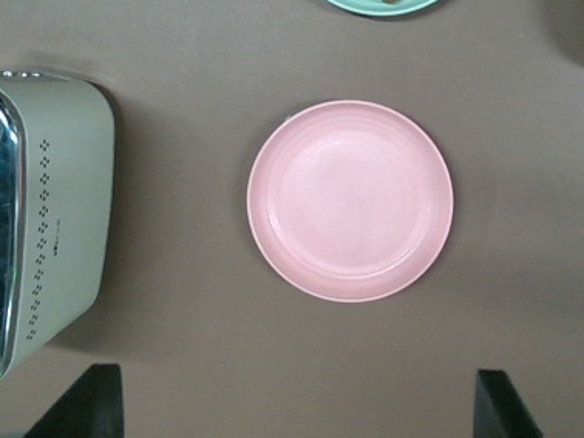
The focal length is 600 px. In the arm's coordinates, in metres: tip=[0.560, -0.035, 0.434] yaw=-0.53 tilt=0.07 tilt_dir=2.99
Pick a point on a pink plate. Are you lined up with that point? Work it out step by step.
Pink plate: at (349, 201)
Going straight down, the gripper lands at: (354, 189)
Gap right in the picture: about -0.005 m
Gap up in the picture: about -0.011 m
Picture right, in the arm's axes = (cos(yaw), sin(yaw)) = (cos(-0.53), sin(-0.53)) = (0.863, -0.506)
Picture up, in the arm's axes = (-sin(yaw), cos(yaw)) = (0.506, 0.863)
Move = gap right * picture right + gap up * picture up = -0.005 * (0.863, -0.506) + (-0.011) * (0.506, 0.863) = (-0.010, -0.007) m
New position = tip + move = (0.560, -0.035) + (-0.010, -0.007) = (0.550, -0.042) m
Distance to move = sqrt((-0.010)^2 + (-0.007)^2) = 0.012 m
Lined up (within 0.02 m)? 0.012 < 0.02, so yes
